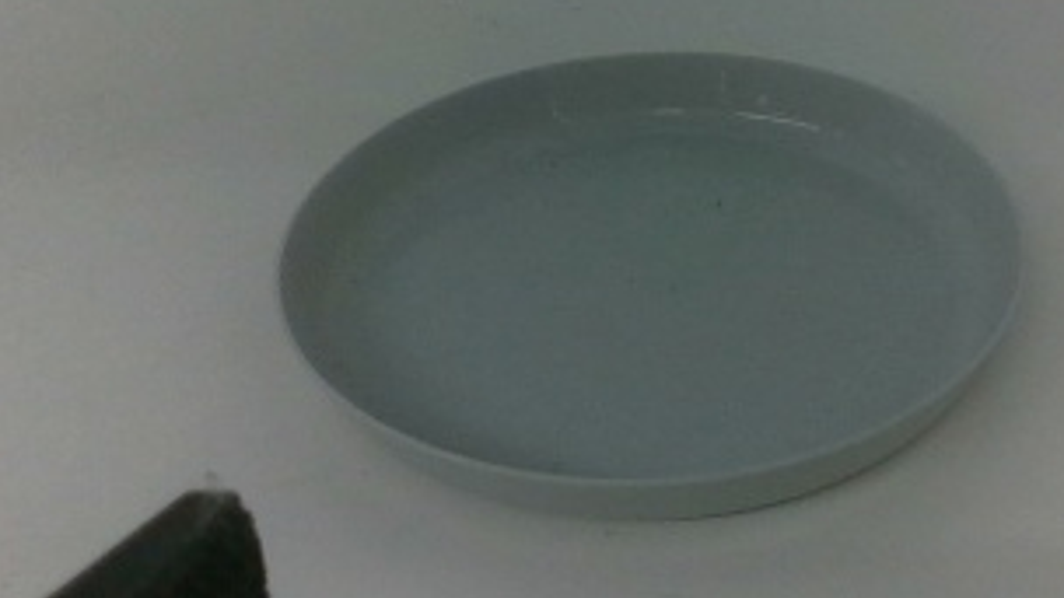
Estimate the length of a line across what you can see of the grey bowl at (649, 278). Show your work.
Real span ~ 17.9 cm
Opposite edges: (281, 286), (1016, 286)
Span in pixels = 1016 - 281 = 735 px
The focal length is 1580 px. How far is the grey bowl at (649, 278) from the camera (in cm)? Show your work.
Depth = focal length * real span / span in pixels = 1580 * 17.9 / 735 = 38.5 cm
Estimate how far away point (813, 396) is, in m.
0.366
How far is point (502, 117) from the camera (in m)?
0.453
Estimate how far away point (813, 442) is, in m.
0.353
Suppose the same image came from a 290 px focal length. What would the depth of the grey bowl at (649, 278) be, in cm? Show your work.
Depth = focal length * real span / span in pixels = 290 * 17.9 / 735 = 7.1 cm
